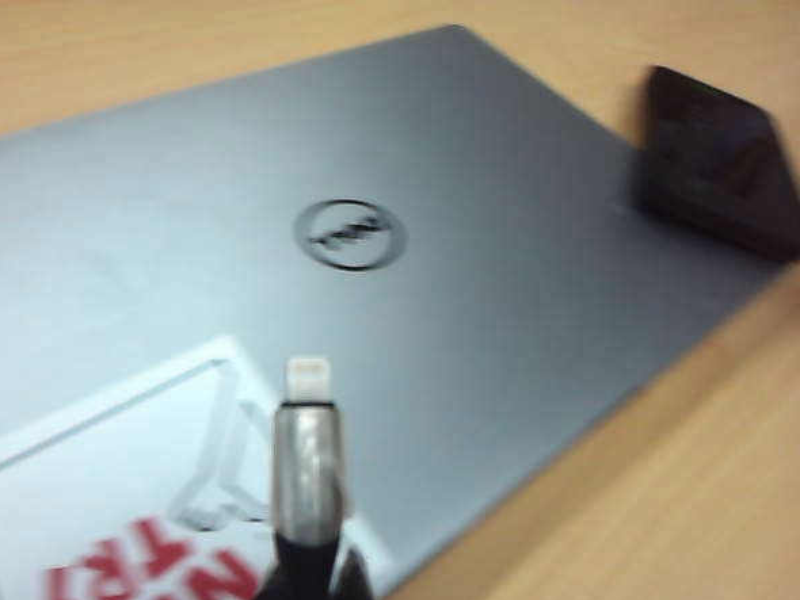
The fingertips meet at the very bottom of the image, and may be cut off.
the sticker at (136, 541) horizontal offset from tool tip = left: 0.053 m
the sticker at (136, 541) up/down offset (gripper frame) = down: 0.046 m
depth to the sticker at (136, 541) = 0.159 m
